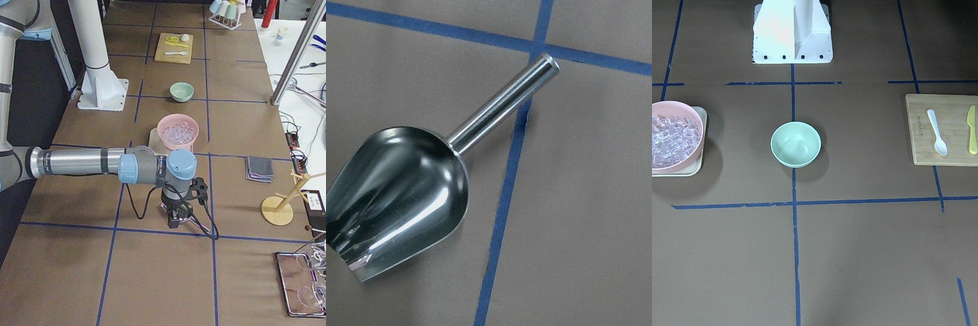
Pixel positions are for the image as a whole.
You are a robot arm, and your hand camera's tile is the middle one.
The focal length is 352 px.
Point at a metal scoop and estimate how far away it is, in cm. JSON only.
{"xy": [398, 197], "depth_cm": 28.2}
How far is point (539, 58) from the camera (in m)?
0.245
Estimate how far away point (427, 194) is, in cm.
28.0
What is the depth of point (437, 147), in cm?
26.4
